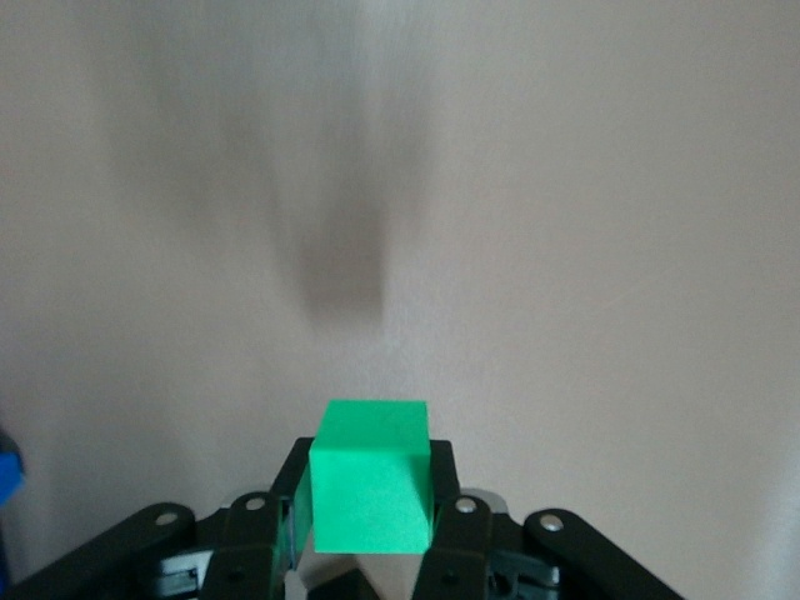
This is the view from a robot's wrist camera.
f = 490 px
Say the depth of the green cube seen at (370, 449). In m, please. 0.130 meters
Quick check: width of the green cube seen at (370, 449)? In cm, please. 3.2 centimeters
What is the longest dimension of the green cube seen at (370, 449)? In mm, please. 46 millimeters
